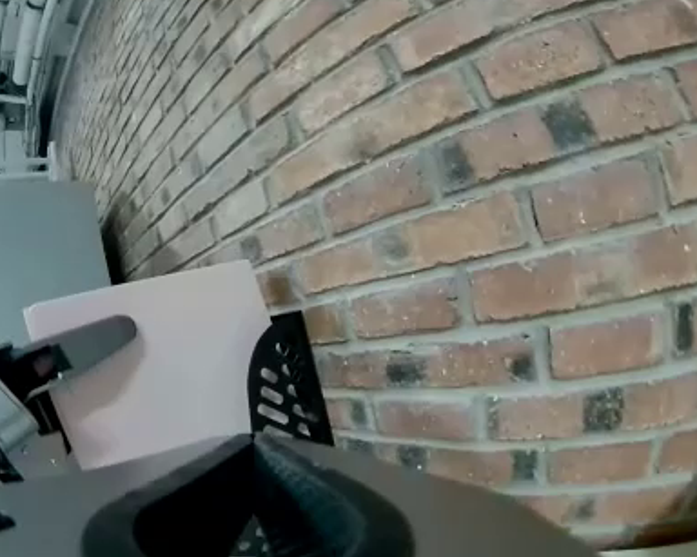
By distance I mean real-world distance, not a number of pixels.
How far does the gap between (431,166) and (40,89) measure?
6.525 feet

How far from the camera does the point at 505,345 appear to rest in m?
0.241

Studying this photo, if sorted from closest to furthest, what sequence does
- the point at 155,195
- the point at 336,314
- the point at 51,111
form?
the point at 336,314, the point at 155,195, the point at 51,111

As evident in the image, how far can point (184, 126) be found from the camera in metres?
0.382

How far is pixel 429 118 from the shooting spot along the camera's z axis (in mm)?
241

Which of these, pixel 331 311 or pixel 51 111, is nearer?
pixel 331 311

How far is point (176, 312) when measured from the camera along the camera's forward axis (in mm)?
202

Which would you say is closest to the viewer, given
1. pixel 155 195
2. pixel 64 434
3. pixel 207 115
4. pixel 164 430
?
pixel 64 434

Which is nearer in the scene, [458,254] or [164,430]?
[164,430]

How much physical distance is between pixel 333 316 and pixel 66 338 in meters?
0.259

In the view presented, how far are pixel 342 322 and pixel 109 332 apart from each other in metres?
0.232

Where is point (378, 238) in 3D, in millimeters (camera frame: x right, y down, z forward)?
(30, -39, 280)

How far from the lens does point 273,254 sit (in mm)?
340

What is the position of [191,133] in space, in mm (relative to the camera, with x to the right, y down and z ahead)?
(-240, -250, 376)

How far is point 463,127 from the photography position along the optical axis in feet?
0.758

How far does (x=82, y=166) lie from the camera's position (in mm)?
670

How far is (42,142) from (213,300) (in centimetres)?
221.0

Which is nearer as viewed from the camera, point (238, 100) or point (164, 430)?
point (164, 430)

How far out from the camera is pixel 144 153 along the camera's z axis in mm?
451

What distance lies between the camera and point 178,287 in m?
0.209

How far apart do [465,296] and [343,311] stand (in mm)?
124

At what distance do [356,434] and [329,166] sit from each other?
315mm

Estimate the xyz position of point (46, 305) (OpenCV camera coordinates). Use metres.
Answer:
(-0.212, 0.015, 0.117)
